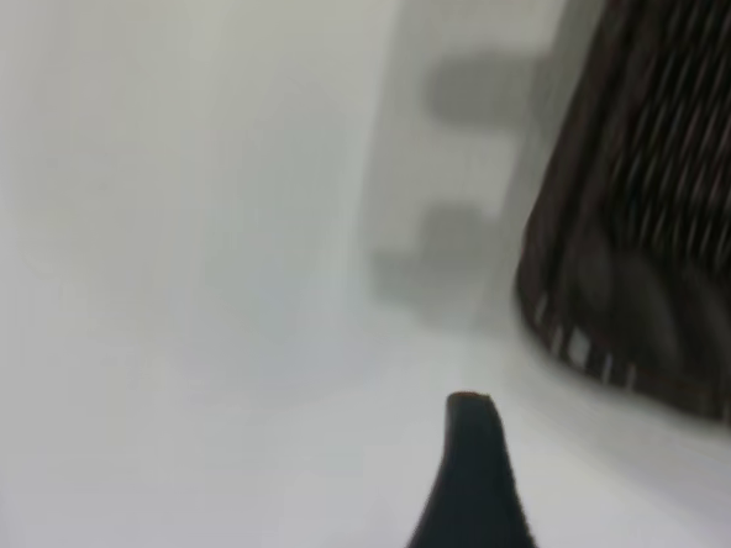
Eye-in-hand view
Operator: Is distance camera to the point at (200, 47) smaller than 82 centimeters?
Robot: yes
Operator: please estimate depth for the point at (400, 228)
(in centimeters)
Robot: 33.1 centimeters
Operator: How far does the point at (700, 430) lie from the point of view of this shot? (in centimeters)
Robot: 32.7 centimeters
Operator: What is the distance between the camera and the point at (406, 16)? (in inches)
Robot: 12.2 inches
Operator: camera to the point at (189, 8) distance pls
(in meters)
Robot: 0.329 meters
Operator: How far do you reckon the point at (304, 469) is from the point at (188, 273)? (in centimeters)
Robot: 11.1 centimeters
